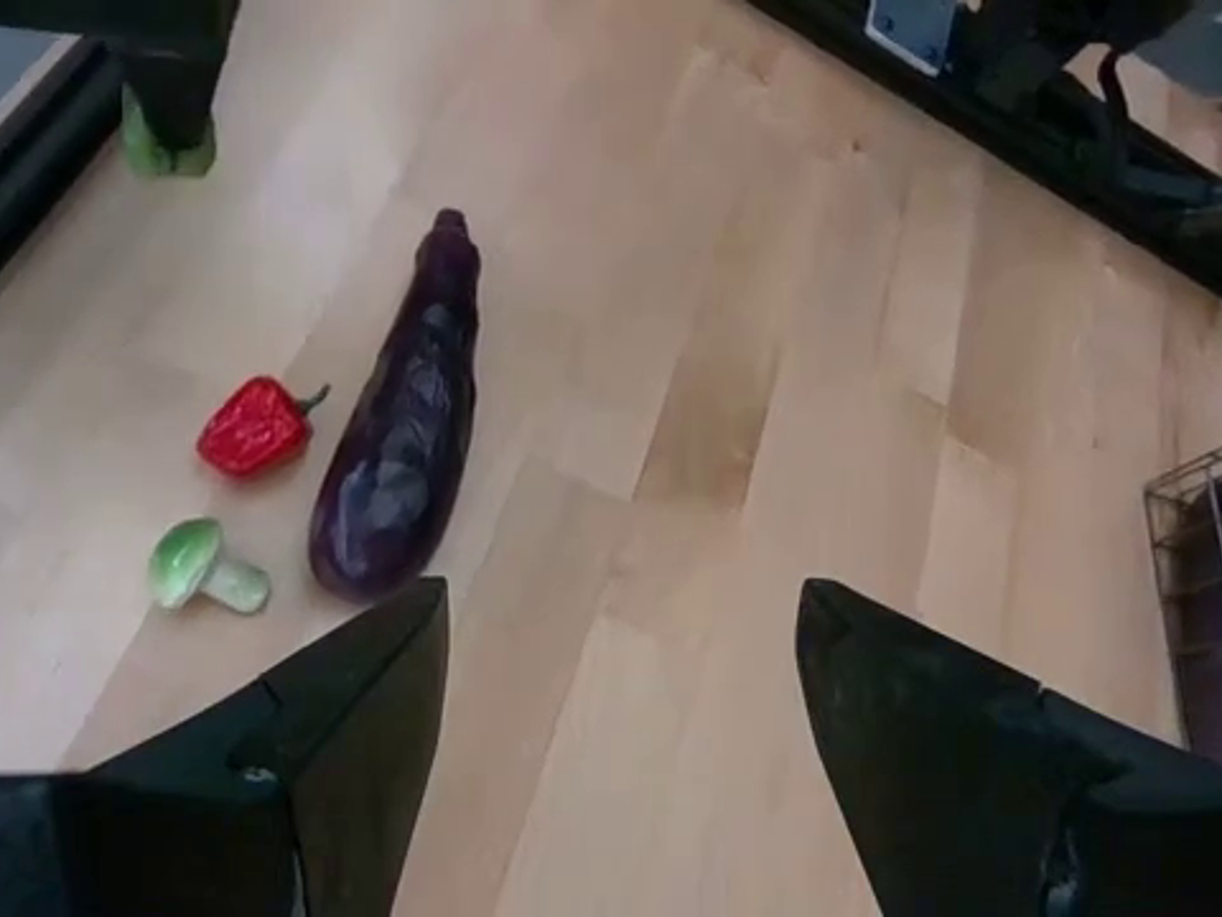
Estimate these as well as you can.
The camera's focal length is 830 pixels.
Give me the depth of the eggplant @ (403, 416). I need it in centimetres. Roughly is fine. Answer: It's about 27 cm away.
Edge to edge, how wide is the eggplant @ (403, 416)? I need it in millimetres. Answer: Maybe 41 mm.
